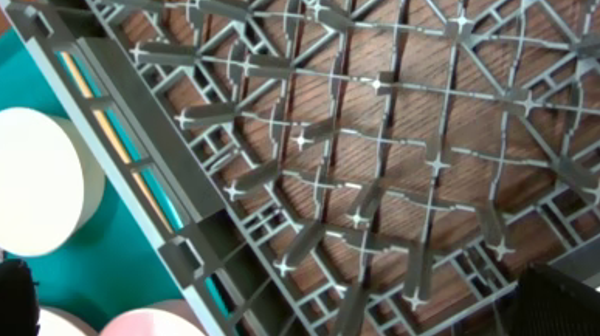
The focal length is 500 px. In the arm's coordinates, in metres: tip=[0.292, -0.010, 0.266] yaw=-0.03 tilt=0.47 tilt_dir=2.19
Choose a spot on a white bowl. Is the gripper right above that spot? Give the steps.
White bowl: at (22, 183)
Going straight down, the gripper lands at: (386, 133)
Offset right in the image: about -0.283 m
Offset up in the image: about -0.050 m
Image right, in the arm's axes = (cos(yaw), sin(yaw)) = (cos(-0.03), sin(-0.03)) = (1.000, -0.030)
Image up, in the arm's axes = (-sin(yaw), cos(yaw)) = (0.030, 1.000)
Move = offset right * image right + offset up * image up = -0.283 * (1.000, -0.030) + (-0.050) * (0.030, 1.000) = (-0.284, -0.042) m
Goal = tip + move = (0.292, -0.010) + (-0.284, -0.042) = (0.008, -0.052) m
Distance to move = sqrt((-0.284)^2 + (-0.042)^2) = 0.287 m
Lined up (within 0.02 m)? 0.287 >= 0.02, so no
